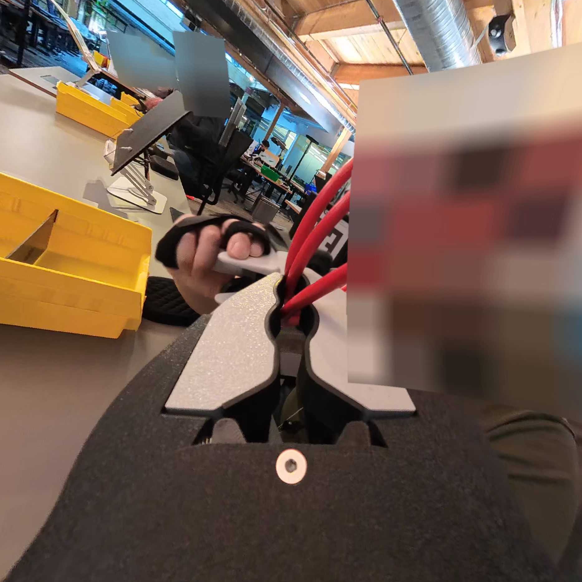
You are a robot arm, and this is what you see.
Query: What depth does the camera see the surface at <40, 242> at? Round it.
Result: 39cm.
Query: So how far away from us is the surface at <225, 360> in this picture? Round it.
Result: 8cm.
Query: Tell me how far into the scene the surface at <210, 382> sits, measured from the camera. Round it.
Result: 7cm.
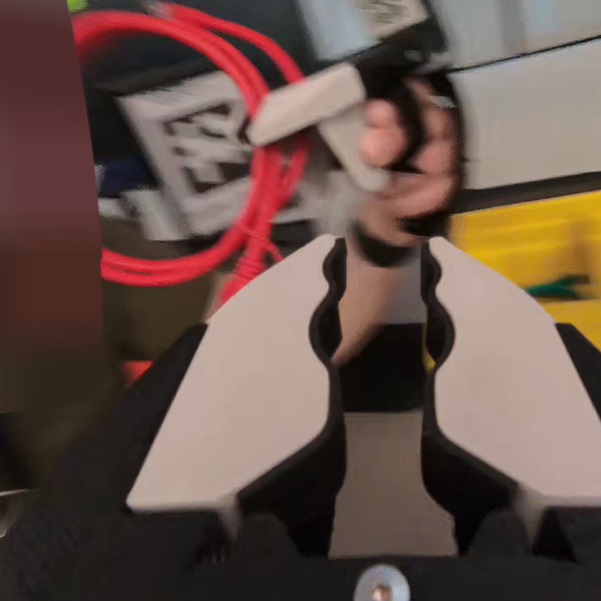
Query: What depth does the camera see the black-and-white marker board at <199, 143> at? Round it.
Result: 91cm.
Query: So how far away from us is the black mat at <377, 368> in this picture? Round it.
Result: 49cm.
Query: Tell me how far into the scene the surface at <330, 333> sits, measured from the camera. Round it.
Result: 10cm.
